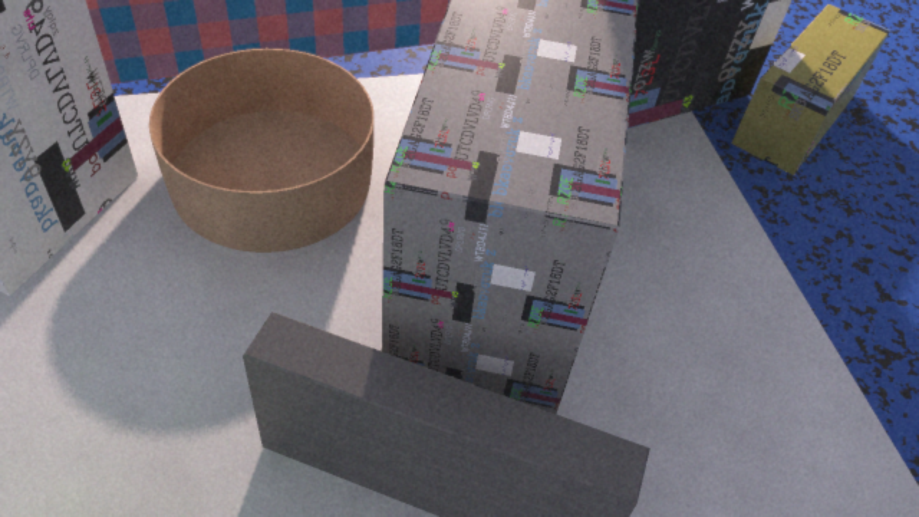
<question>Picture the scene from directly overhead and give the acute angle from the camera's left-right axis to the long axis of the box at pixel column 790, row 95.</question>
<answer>approx. 52°</answer>
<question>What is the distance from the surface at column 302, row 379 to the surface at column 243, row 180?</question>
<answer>approx. 7 in</answer>
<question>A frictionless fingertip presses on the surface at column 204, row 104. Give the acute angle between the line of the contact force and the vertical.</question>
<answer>approx. 87°</answer>
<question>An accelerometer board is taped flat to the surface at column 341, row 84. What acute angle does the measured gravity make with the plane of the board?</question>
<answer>approx. 1°</answer>
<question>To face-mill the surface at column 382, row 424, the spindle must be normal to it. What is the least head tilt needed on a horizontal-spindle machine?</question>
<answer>approx. 0°</answer>
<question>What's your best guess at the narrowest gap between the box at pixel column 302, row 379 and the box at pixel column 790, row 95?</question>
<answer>approx. 10 in</answer>
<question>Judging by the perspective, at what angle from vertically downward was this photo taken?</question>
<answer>approx. 40°</answer>
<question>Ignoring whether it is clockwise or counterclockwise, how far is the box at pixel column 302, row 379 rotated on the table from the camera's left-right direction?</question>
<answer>approx. 20°</answer>
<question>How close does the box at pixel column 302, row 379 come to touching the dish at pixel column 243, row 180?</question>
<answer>approx. 4 in</answer>
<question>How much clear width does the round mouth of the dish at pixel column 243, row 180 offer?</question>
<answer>approx. 4 in</answer>
